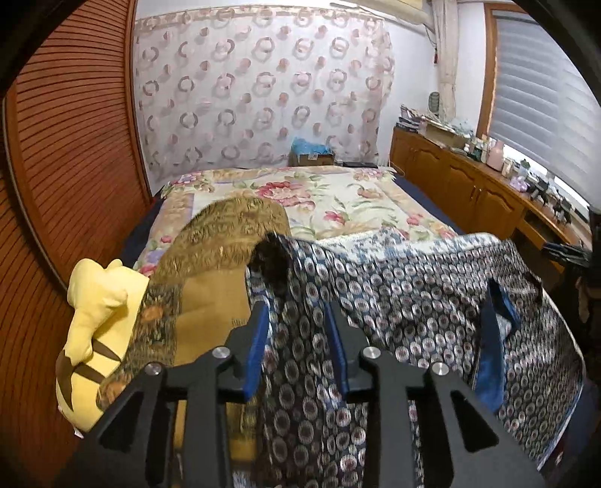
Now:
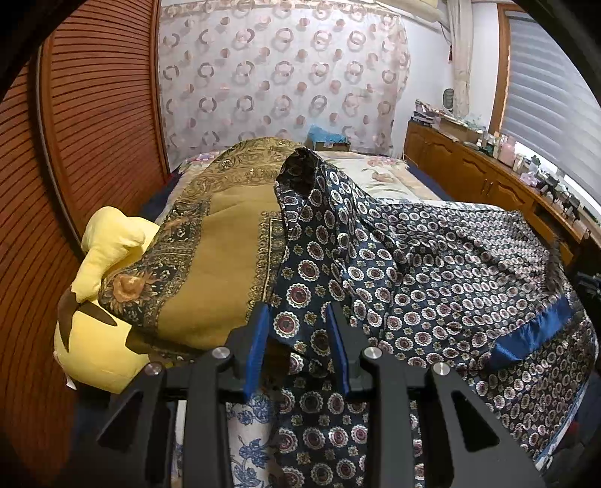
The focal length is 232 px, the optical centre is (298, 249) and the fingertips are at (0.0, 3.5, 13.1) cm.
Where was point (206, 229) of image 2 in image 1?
[180, 334]
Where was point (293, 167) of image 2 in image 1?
[264, 251]
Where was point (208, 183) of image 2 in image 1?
[179, 261]
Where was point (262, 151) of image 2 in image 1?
[232, 218]
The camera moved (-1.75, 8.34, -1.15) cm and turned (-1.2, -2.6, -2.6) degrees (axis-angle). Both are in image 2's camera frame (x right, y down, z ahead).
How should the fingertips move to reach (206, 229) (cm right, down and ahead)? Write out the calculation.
Same point in image 1: (180, 334)
Lens distortion: too large to triangulate
Estimated depth ≈ 19.1 cm
Right of the camera ≈ -8.0 cm
Down from the camera ≈ -1.8 cm
Offset = (right, down, depth) - fingertips = (-8.0, -1.8, 19.1) - (0.0, 3.5, 13.1) = (-8.0, -5.3, 6.0) cm
Between the fingers? no
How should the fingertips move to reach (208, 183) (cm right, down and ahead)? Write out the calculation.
Same point in image 1: (179, 261)
Lens distortion: too large to triangulate
Estimated depth ≈ 25.6 cm
Right of the camera ≈ -10.8 cm
Down from the camera ≈ -8.0 cm
Offset = (right, down, depth) - fingertips = (-10.8, -8.0, 25.6) - (0.0, 3.5, 13.1) = (-10.8, -11.5, 12.5) cm
Between the fingers? no
